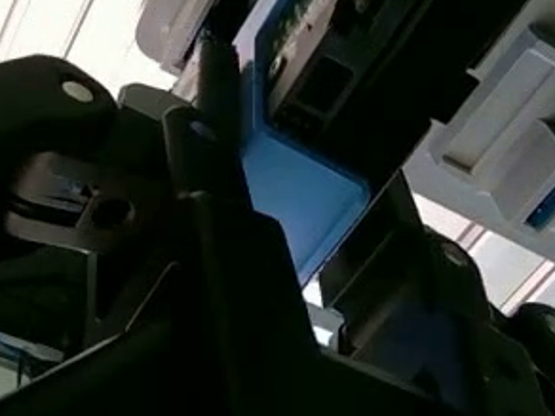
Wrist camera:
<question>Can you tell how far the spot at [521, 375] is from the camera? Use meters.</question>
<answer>0.095 m.</answer>
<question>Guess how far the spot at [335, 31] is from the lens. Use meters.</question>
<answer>0.107 m.</answer>
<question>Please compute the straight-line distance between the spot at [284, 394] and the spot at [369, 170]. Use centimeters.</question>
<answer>5.2 cm.</answer>
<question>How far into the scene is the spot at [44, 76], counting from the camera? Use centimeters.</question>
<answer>10.5 cm.</answer>
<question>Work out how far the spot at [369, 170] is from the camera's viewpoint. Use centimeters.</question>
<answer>11.6 cm.</answer>
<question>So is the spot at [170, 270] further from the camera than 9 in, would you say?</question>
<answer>No.</answer>
